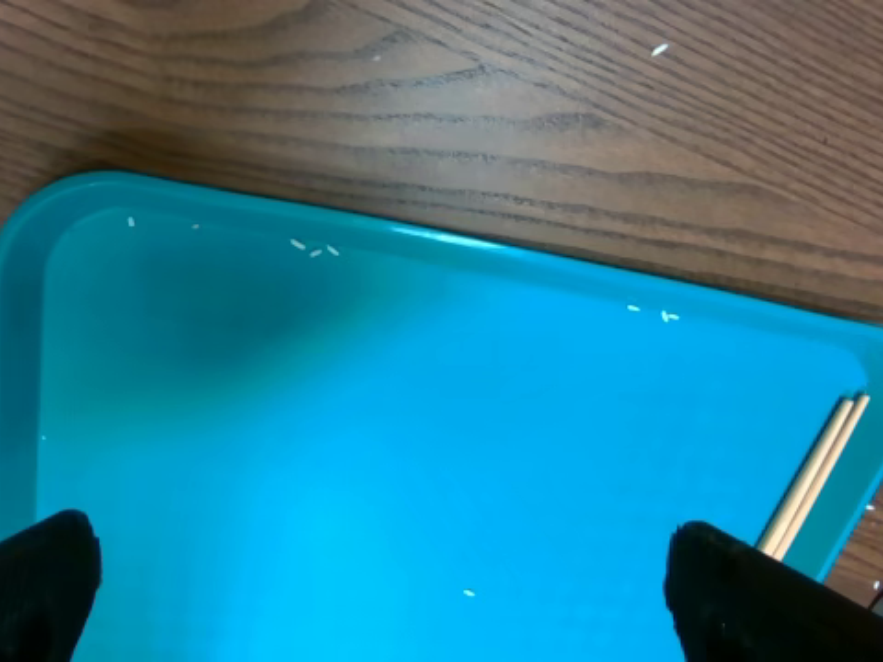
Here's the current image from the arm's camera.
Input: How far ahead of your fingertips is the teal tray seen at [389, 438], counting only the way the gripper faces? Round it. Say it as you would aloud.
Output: fifteen centimetres
